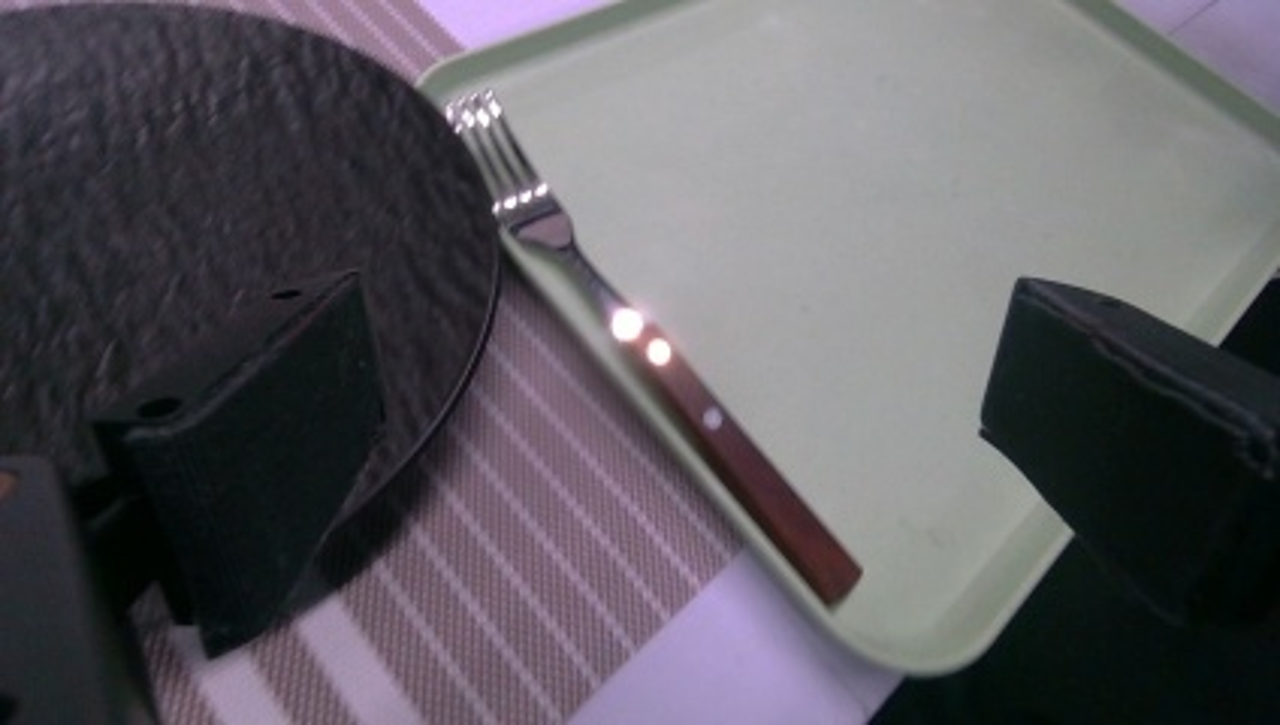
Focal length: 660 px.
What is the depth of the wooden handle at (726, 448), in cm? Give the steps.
Real span ≈ 9.8 cm
Edges: (633, 336), (846, 591)
Apparent span = √((846 − 633)² + (591 − 336)²) = 332 px
Depth = focal length × real span ÷ apparent span = 660 × 9.8 ÷ 332 = 19.5 cm
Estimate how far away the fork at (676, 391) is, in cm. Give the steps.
Real span ≈ 21.8 cm
Edges: (453, 103), (838, 600)
Apparent span = √((838 − 453)² + (600 − 103)²) = 629 px
Depth = focal length × real span ÷ apparent span = 660 × 21.8 ÷ 629 = 22.9 cm
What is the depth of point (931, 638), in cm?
18.6
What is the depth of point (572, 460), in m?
0.195
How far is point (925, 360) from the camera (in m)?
0.231
